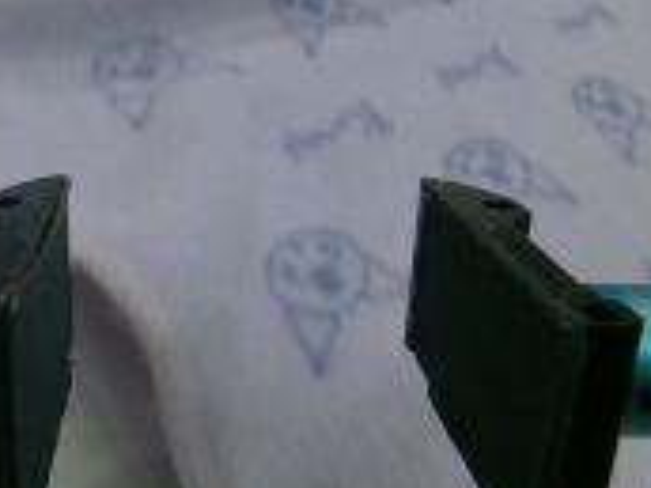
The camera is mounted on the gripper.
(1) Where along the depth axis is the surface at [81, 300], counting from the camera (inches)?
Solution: 4.4 in
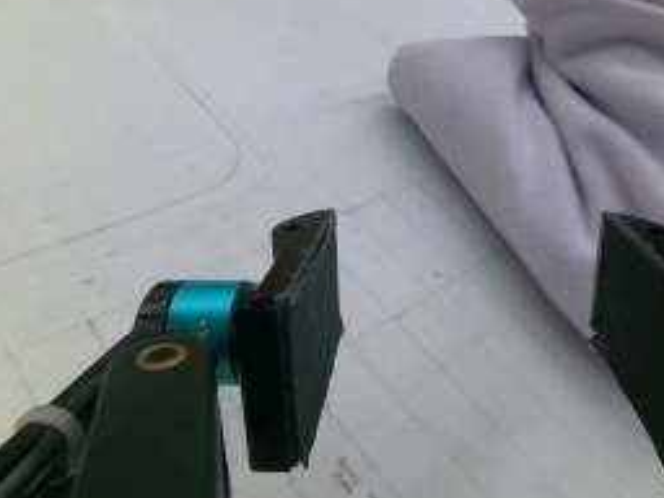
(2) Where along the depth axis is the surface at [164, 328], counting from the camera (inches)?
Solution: 3.3 in
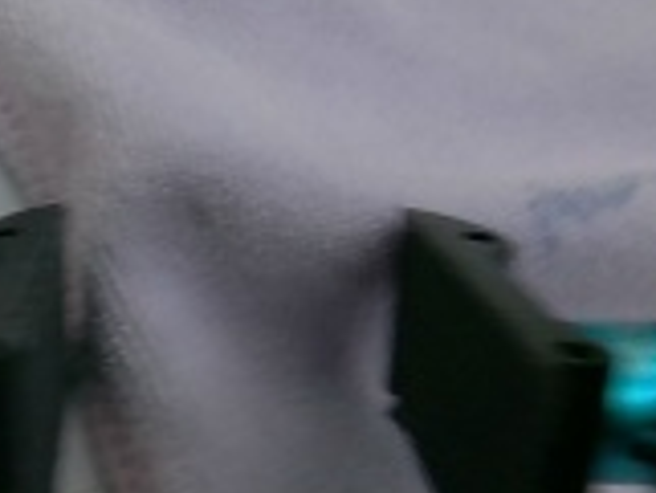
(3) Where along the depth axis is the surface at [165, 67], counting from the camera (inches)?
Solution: 4.4 in
